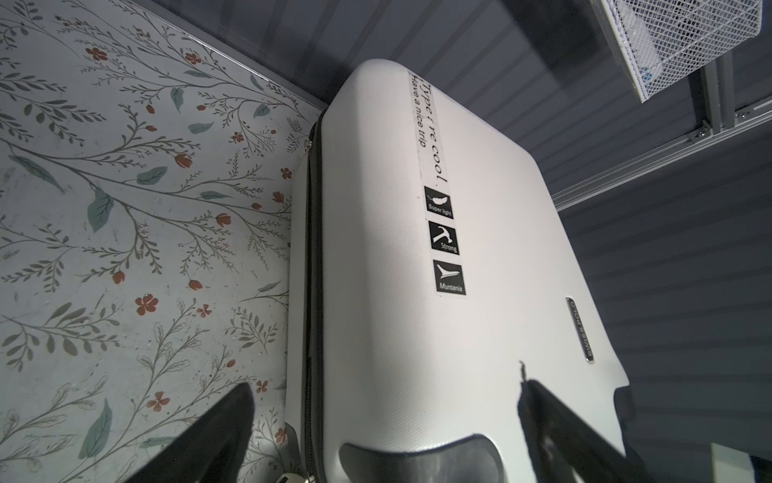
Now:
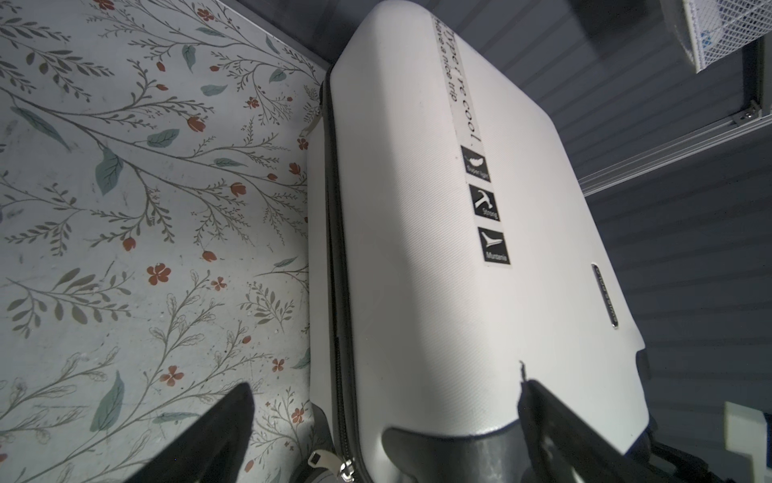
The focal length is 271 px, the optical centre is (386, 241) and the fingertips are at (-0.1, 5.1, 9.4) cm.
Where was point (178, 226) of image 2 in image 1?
[165, 257]
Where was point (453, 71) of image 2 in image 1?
[425, 120]
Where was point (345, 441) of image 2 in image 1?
[310, 458]
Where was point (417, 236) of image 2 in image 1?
[377, 268]
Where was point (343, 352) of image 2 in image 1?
[314, 373]
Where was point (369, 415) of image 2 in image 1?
[331, 433]
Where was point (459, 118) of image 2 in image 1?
[426, 161]
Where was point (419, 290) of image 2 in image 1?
[379, 316]
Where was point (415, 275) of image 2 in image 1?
[372, 303]
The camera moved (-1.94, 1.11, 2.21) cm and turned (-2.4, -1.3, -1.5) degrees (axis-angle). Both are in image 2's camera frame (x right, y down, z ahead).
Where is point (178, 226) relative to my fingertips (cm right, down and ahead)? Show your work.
In image 1: (165, 257)
Lens distortion: small, but non-square pixels can throw off triangulation
Depth by eye ≈ 24.9 cm
Right of the camera ≈ -19.3 cm
Down from the camera ≈ -1.4 cm
From the fingertips = (right, down, depth) - fingertips = (-19.3, -1.4, 24.9) - (-0.1, 5.1, 9.4) = (-19.2, -6.5, 15.5) cm
Between the fingers? no
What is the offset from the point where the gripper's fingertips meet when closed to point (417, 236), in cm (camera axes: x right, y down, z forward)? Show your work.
In image 1: (377, 268)
Lens distortion: small
Corrected for the turn = (377, 268) rotated by (2.4, 1.3, 1.5) degrees = (383, 256)
Shift in x = 383 - 417 = -34 px
Pixels from centre = 383 - 386 = -3 px
Depth = (focal length × move right - pixels from centre × move ahead) / shift = (271 × (-1.94) - (-3) × 2.21) / (-34) = (-525.74 - (-6.63)) / (-34) = -519.11 / (-34) = 15.3 cm
Right of the camera = (x - centre x) × depth / focal length = (417 - 386) × 15.3 / 271 = 1.8 cm
Down from the camera = (y - centre y) × depth / focal length = (236 - 241) × 15.3 / 271 = -0.3 cm
From the fingertips = (right, down, depth) - fingertips = (1.8, -0.3, 15.3) - (-0.1, 5.1, 9.4) = (1.9, -5.4, 5.9) cm
Between the fingers? no
